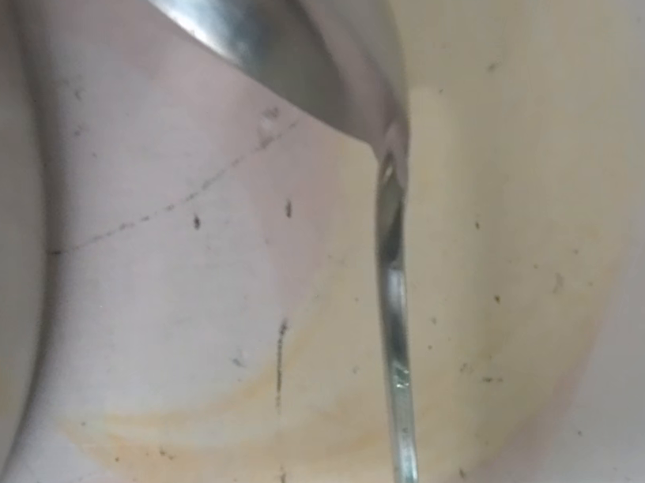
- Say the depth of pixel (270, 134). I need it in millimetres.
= 114
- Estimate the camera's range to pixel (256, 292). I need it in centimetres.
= 11.7
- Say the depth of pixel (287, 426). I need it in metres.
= 0.117
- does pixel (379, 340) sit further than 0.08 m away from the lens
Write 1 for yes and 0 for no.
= 1
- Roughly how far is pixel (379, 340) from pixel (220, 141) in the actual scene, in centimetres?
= 5.0
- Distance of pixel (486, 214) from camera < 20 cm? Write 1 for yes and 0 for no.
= 1
